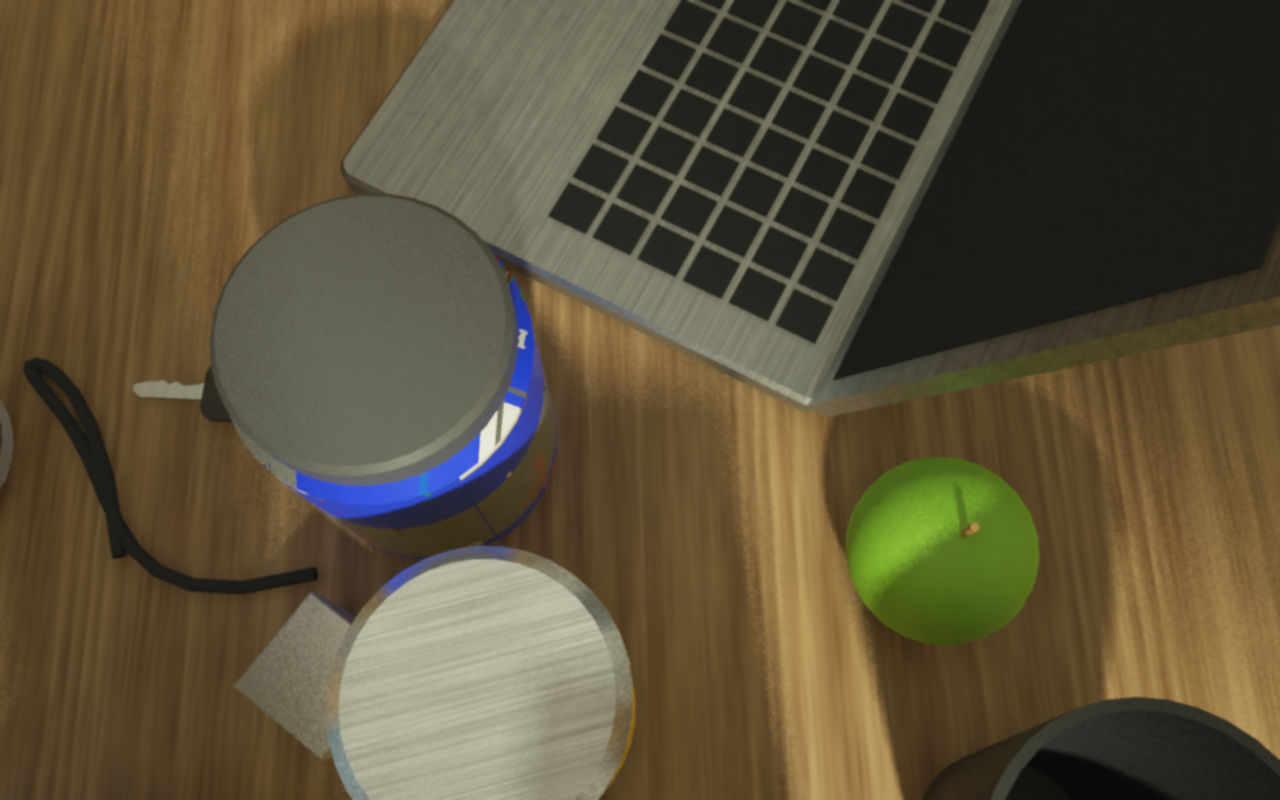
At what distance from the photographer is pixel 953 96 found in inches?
16.43

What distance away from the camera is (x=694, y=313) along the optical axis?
389 mm

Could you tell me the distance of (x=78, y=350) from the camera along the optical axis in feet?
1.304

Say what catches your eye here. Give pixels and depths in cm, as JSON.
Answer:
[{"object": "can", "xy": [481, 684], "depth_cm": 25.3}]

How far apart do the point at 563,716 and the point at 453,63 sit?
27.6 centimetres

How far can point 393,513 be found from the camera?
0.294 m

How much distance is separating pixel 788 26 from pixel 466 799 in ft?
1.046

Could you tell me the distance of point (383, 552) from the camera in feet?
1.226

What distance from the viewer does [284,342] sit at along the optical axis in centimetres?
27.5

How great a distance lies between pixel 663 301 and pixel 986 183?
11.9 centimetres

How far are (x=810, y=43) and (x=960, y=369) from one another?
187mm

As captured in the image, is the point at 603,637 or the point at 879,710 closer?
the point at 603,637

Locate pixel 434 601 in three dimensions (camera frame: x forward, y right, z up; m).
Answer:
(0.259, -0.050, -0.049)

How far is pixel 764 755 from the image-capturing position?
35.3cm

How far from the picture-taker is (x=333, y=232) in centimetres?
28.5

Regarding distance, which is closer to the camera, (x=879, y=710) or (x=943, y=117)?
(x=879, y=710)

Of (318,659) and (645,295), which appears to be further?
(645,295)

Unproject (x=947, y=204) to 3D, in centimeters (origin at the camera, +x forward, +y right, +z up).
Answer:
(37.0, 10.7, 6.8)
